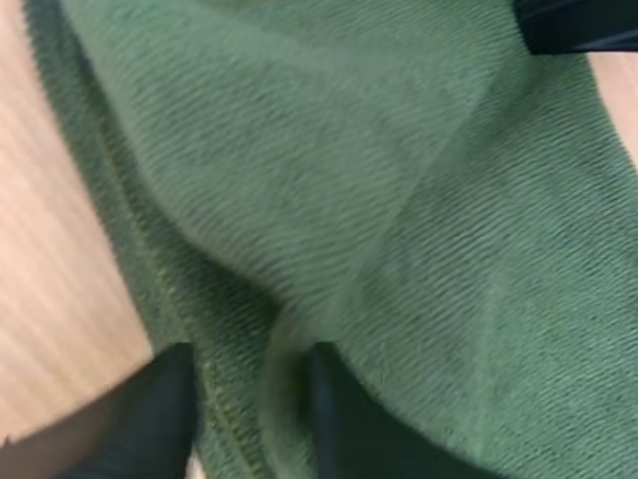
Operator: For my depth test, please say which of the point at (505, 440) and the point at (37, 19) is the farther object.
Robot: point at (505, 440)
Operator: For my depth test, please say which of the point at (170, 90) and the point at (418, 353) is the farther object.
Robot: point at (418, 353)
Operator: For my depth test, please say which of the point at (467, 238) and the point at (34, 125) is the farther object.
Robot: point at (467, 238)
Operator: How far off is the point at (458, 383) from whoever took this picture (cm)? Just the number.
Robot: 15.7
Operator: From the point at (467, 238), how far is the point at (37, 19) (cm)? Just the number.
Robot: 13.7
